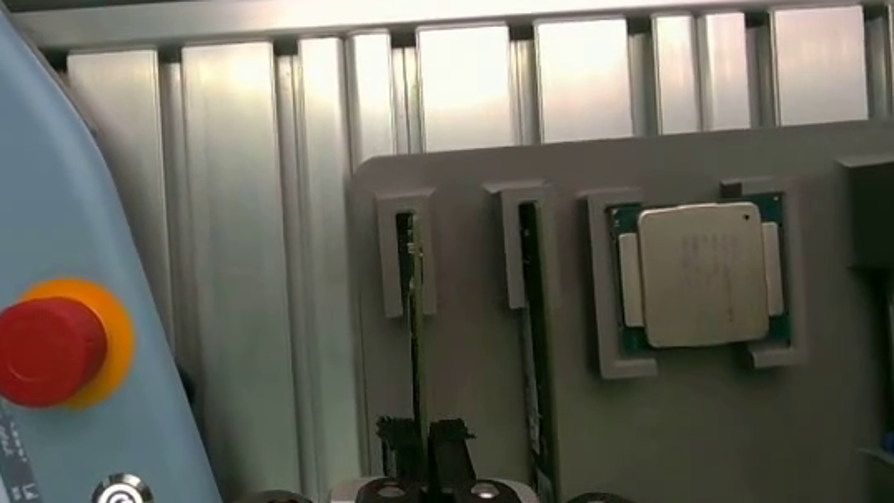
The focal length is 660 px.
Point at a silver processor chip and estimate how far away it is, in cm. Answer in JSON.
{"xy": [700, 250], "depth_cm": 19.9}
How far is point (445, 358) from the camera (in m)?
0.213
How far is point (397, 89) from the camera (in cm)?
22.4
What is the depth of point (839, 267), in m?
0.212
